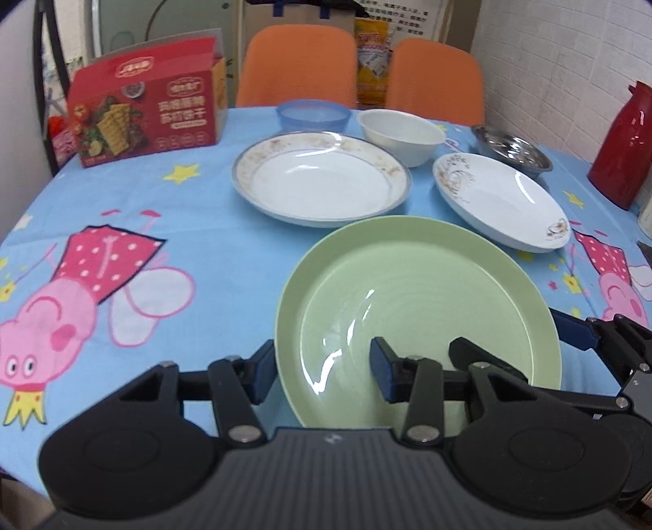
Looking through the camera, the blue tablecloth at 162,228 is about 0.243 m away.
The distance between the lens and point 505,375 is 0.086 m.
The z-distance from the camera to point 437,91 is 0.835 m.
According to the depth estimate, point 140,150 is 0.330 m from the camera.
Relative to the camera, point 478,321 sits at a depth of 0.179 m.
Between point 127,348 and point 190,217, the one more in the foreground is point 127,348.
